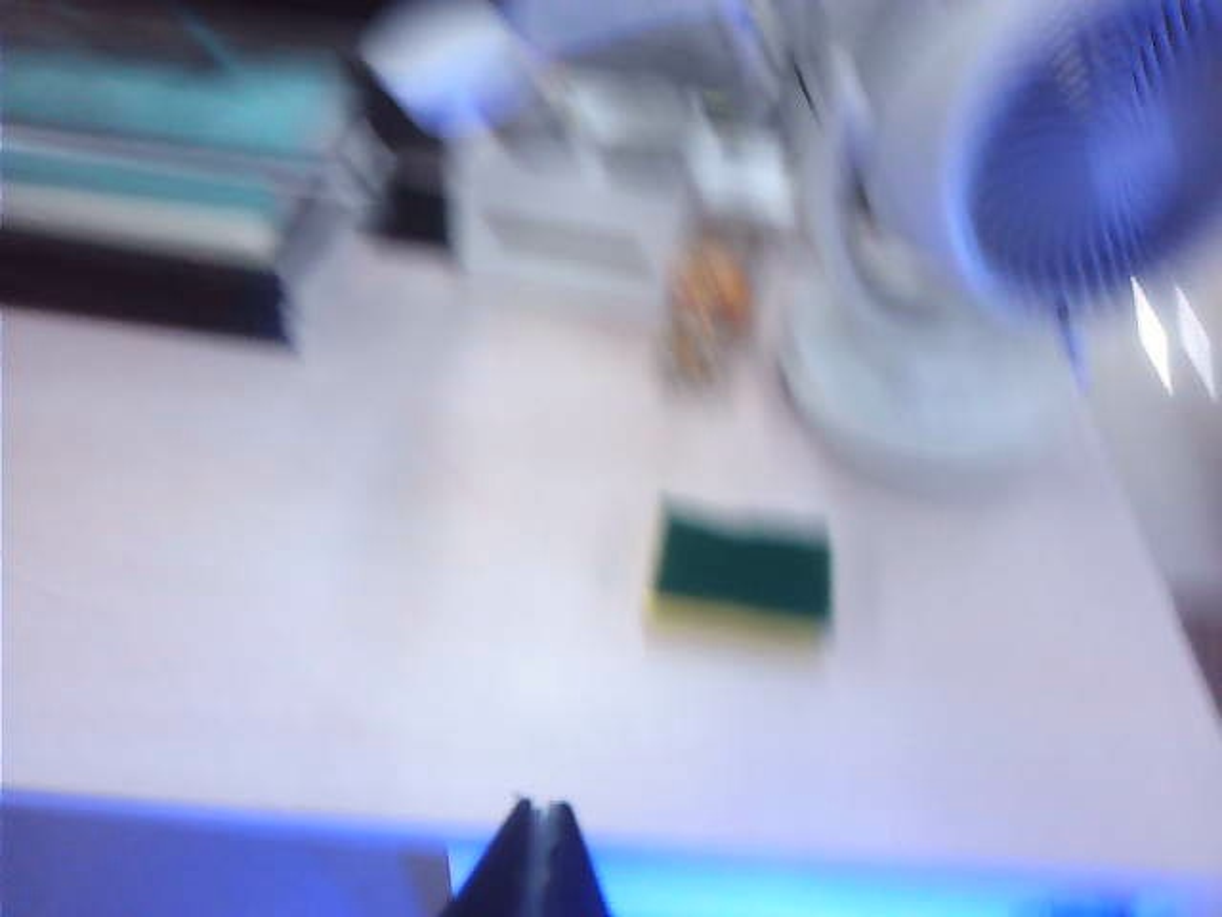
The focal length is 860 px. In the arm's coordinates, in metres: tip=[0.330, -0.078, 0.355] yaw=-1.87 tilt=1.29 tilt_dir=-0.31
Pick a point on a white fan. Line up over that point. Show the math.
White fan: pixel (1016, 157)
Spot straight below the gripper: below the picture
Gap right in the picture ≈ 0.202 m
Gap up in the picture ≈ 0.374 m
Picture right, in the arm's axes = (cos(yaw), sin(yaw)) = (cos(-1.87), sin(-1.87)) = (-0.295, -0.956)
Picture up, in the arm's axes = (-sin(yaw), cos(yaw)) = (0.956, -0.295)
Move = gap right * picture right + gap up * picture up = 0.202 * (-0.295, -0.956) + 0.374 * (0.956, -0.295) = (0.298, -0.303) m
Target = tip + move = (0.330, -0.078) + (0.298, -0.303) = (0.628, -0.381) m
Distance to move = sqrt(0.298^2 + (-0.303)^2) = 0.425 m
Lined up already (within 0.02 m)? 0.425 >= 0.02, so no
